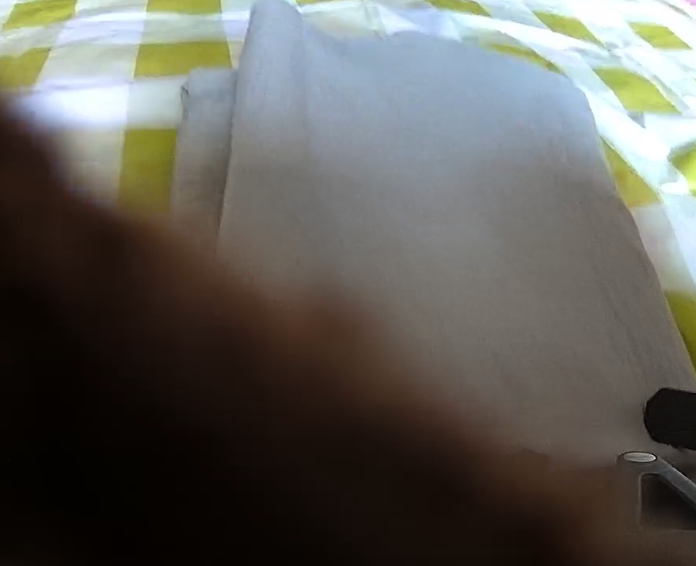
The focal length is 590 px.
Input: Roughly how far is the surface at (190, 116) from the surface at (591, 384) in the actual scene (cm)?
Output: 20 cm
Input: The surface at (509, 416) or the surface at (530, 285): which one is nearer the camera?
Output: the surface at (509, 416)
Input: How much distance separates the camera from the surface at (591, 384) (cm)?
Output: 18 cm
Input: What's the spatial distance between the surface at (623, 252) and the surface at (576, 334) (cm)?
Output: 6 cm
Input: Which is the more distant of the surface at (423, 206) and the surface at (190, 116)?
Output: the surface at (190, 116)
